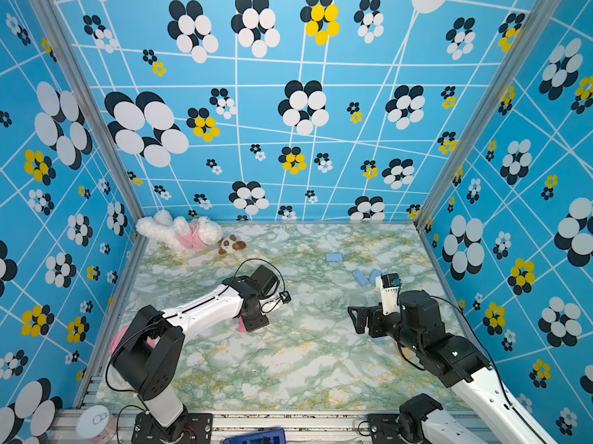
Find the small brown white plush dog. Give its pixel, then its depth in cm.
(229, 245), 111.2 cm
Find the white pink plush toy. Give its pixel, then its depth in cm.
(179, 235), 103.6 cm
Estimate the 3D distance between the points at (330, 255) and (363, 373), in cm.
43.3
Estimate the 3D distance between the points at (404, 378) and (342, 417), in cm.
21.4
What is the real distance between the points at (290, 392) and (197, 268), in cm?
53.6
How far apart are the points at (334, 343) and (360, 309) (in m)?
0.279
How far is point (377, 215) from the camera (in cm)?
124.2
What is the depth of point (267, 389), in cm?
81.8
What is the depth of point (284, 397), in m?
0.805
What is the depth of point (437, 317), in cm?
55.1
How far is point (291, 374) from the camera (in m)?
0.845
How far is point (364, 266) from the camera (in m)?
1.088
